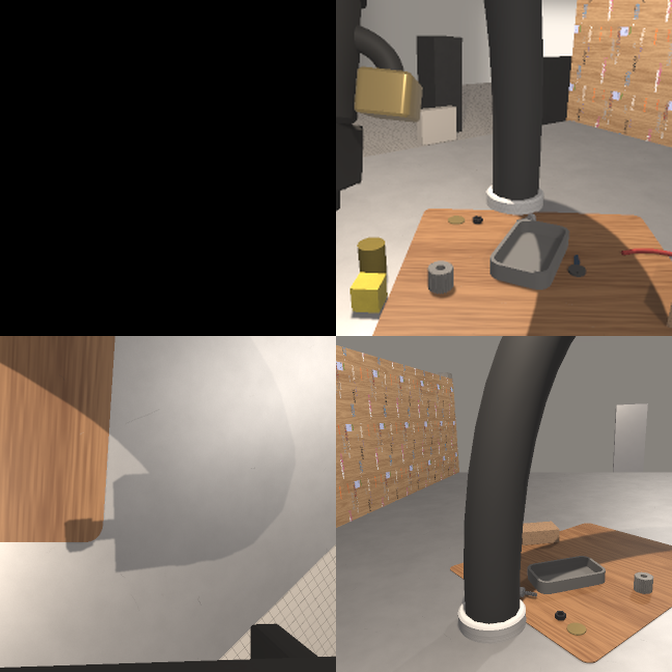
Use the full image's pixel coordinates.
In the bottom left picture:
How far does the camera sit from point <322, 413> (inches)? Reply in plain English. Relative to the camera, point <322, 413> sits at a depth of 12.2 inches.
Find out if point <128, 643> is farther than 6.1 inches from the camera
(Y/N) Y
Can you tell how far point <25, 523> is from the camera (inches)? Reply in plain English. The depth of point <25, 523> is 7.6 inches.
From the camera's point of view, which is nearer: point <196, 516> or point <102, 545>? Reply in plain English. Point <196, 516> and point <102, 545> differ in depth, and the closer of them is point <102, 545>.
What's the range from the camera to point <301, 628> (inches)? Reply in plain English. The scene depth at point <301, 628> is 48.5 inches.
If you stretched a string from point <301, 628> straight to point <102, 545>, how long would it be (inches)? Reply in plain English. The real-world distance between point <301, 628> and point <102, 545> is approximately 48.0 inches.
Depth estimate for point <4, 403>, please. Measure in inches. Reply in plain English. The photo places point <4, 403> at a depth of 7.1 inches.
